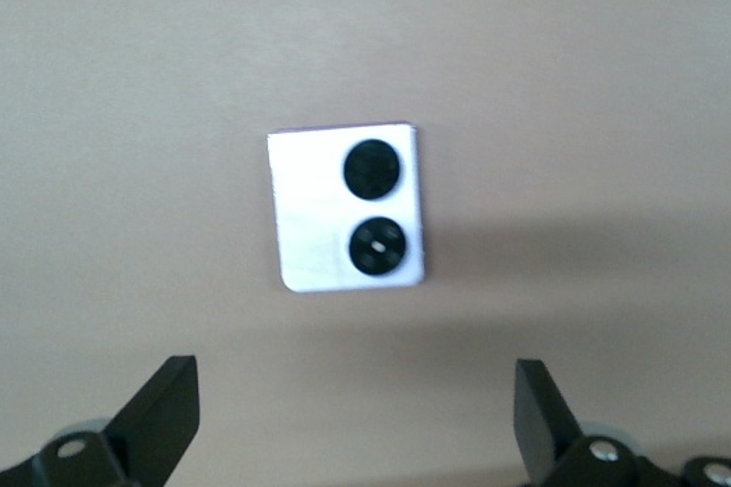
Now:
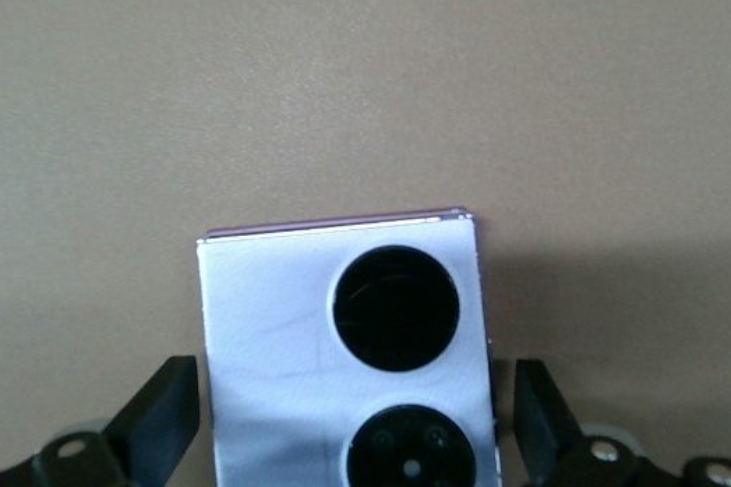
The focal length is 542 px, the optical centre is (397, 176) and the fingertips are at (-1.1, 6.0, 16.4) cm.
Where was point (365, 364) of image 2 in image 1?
[357, 197]
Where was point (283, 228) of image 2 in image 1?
[314, 129]
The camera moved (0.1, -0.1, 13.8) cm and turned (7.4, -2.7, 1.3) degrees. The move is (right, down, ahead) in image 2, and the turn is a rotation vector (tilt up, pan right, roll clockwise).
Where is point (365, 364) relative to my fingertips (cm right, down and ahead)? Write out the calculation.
In image 1: (357, 197)
Lens distortion: small
Without the rotation = (357, 197) rotated by (-7.4, 2.7, -1.3) degrees = (384, 268)
Disparity in y = 268 - 364 = -96 px
Pixels from centre = 268 - 176 = 92 px
Depth = (focal length × move down - pixels from centre × move ahead) / disparity = (542 × (-0.1) - 92 × 13.8) / (-96) = (-54.2 - 1269.6) / (-96) = -1323.8 / (-96) = 13.8 cm
Right of the camera = (x - centre x) × depth / focal length = (365 - 397) × 13.8 / 542 = -0.8 cm
Down from the camera = (y - centre y) × depth / focal length = (364 - 176) × 13.8 / 542 = 4.8 cm
Offset = (right, down, depth) - fingertips = (-0.8, 4.8, 13.8) - (-1.1, 6.0, 16.4) = (0.3, -1.2, -2.6) cm
Between the fingers? maybe
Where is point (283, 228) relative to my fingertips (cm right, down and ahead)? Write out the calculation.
In image 1: (314, 129)
Lens distortion: small
Without the rotation = (314, 129) rotated by (-7.4, 2.7, -1.3) degrees = (340, 201)
Disparity in x = 340 - 283 = 57 px
Pixels from centre = 340 - 397 = -57 px
Depth = (focal length × move right - pixels from centre × move ahead) / disparity = (542 × 0.1 - (-57) × 13.8) / 57 = (54.2 - (-786.6)) / 57 = 840.8 / 57 = 14.8 cm
Right of the camera = (x - centre x) × depth / focal length = (283 - 397) × 14.8 / 542 = -3.1 cm
Down from the camera = (y - centre y) × depth / focal length = (228 - 176) × 14.8 / 542 = 1.4 cm
Offset = (right, down, depth) - fingertips = (-3.1, 1.4, 14.8) - (-1.1, 6.0, 16.4) = (-2.0, -4.6, -1.6) cm
Between the fingers? no
